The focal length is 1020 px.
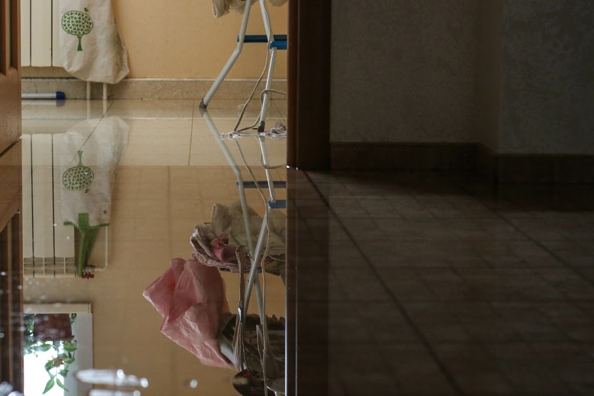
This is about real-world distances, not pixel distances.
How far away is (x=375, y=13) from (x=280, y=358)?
2148 millimetres

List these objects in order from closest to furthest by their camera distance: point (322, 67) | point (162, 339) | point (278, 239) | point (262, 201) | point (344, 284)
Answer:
point (162, 339) → point (344, 284) → point (278, 239) → point (262, 201) → point (322, 67)

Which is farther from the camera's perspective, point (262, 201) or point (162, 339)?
point (262, 201)

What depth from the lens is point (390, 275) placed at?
1.99 metres

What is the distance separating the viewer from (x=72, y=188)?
3.06 metres

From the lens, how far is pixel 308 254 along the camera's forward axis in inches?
85.3

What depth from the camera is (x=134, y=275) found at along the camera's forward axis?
2.01 metres

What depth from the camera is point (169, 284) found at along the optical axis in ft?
6.36

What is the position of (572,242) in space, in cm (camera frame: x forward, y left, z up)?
(235, -63, -10)

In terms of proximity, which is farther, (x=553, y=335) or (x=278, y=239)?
(x=278, y=239)

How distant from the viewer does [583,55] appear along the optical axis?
10.7ft

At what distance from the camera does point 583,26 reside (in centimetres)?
324

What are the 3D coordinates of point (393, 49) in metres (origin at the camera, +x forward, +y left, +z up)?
(3.48, -0.33, 0.50)

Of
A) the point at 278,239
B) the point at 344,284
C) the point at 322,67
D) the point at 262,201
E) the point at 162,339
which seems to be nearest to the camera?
the point at 162,339

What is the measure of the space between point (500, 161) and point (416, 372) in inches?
75.7

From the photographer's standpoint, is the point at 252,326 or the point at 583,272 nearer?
the point at 252,326

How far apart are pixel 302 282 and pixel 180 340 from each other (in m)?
0.39

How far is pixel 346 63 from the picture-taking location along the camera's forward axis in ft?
11.4

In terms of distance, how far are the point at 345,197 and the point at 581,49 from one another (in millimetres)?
949

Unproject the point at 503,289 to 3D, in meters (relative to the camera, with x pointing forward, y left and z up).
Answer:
(1.90, -0.38, -0.17)

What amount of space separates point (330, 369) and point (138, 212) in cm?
134

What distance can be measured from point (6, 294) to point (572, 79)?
6.80 ft

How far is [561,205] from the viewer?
2855mm
